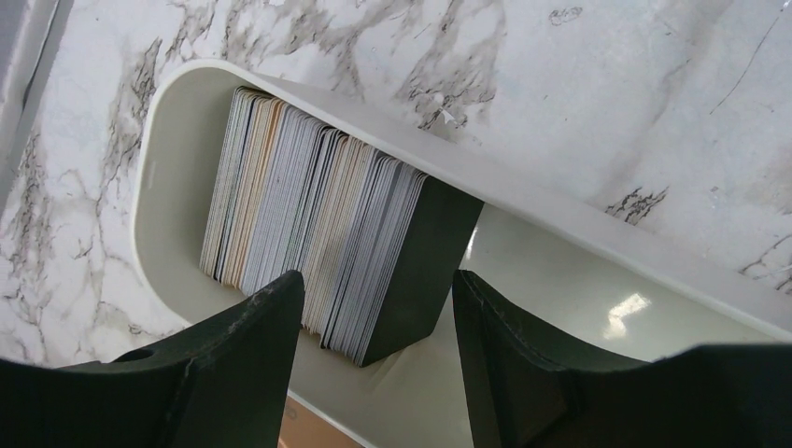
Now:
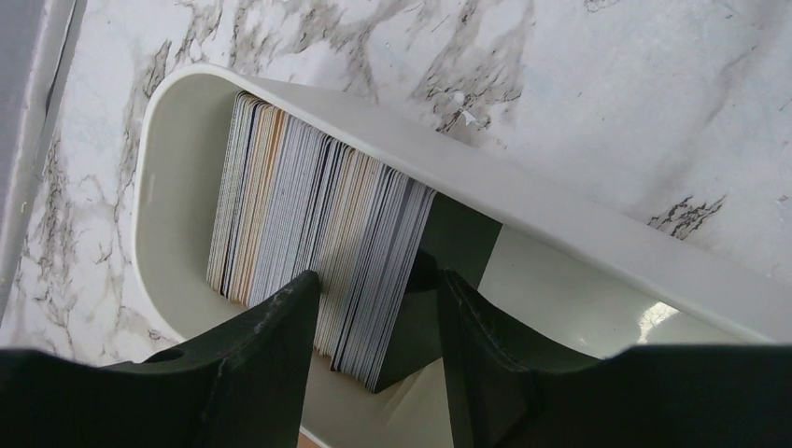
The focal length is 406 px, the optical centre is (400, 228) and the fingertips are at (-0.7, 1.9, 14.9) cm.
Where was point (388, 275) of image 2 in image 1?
[376, 255]
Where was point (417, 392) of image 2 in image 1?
[401, 366]
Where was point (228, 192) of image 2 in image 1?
[224, 181]
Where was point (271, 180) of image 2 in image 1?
[267, 169]
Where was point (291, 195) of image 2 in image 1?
[286, 182]
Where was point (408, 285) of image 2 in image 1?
[396, 265]
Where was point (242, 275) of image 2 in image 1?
[236, 259]
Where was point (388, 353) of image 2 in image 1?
[377, 328]
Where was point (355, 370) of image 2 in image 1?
[344, 346]
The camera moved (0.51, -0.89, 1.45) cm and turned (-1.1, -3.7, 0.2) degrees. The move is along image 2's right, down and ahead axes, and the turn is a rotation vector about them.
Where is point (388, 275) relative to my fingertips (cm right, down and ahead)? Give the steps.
Same point in image 1: (376, 255)
Lens distortion: small
Corrected for the turn = (376, 255) rotated by (1.1, 3.7, -0.2) degrees = (402, 247)
Parallax in y = 247 - 275 = -28 px
Pixels from centre = 247 - 228 = 19 px
Depth = (focal length · move down - pixels from centre · move ahead) / parallax = (406 · (-0.89) - 19 · 1.45) / (-28) = (-361.34 - 27.55) / (-28) = -388.89 / (-28) = 13.9 cm
Right of the camera = (x - centre x) · depth / focal length = (388 - 400) · 13.9 / 406 = -0.4 cm
Down from the camera = (y - centre y) · depth / focal length = (275 - 228) · 13.9 / 406 = 1.6 cm
From the fingertips = (right, down, depth) - fingertips = (-0.4, 1.6, 13.9) - (-0.7, 1.9, 14.9) = (0.3, -0.3, -1.0) cm
Would closing now pinch that exact spot? yes
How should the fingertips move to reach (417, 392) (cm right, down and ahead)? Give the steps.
Same point in image 1: (401, 366)
Lens distortion: small
Corrected for the turn = (401, 366) rotated by (1.1, 3.7, -0.2) degrees = (428, 358)
Parallax in y = 358 - 392 = -34 px
Pixels from centre = 358 - 228 = 130 px
Depth = (focal length · move down - pixels from centre · move ahead) / parallax = (406 · (-0.89) - 130 · 1.45) / (-34) = (-361.34 - 188.5) / (-34) = -549.84 / (-34) = 16.2 cm
Right of the camera = (x - centre x) · depth / focal length = (417 - 400) · 16.2 / 406 = 0.7 cm
Down from the camera = (y - centre y) · depth / focal length = (392 - 228) · 16.2 / 406 = 6.5 cm
From the fingertips = (right, down, depth) - fingertips = (0.7, 6.5, 16.2) - (-0.7, 1.9, 14.9) = (1.4, 4.6, 1.3) cm
Would closing now pinch that exact spot? no
